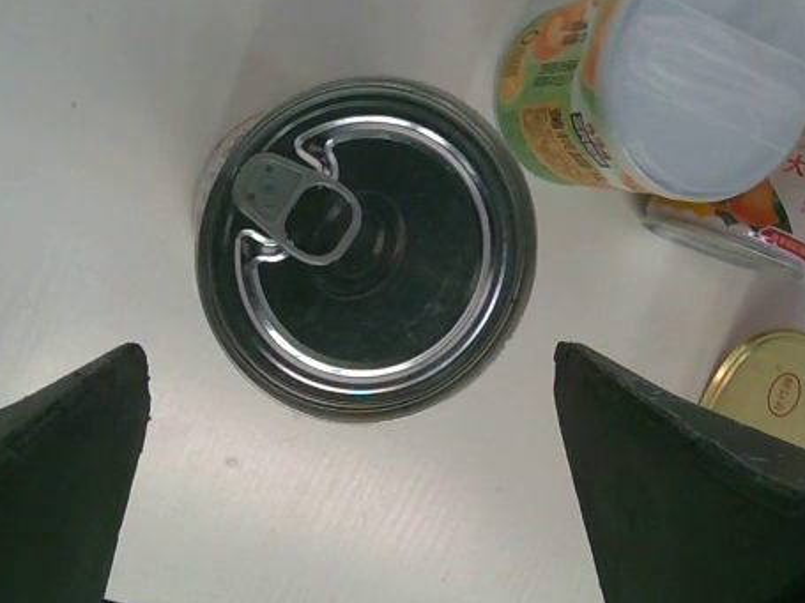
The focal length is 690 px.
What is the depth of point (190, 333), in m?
0.270
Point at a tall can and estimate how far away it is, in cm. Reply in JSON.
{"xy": [367, 214], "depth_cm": 16.9}
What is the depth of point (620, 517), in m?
0.113
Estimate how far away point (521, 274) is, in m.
0.177
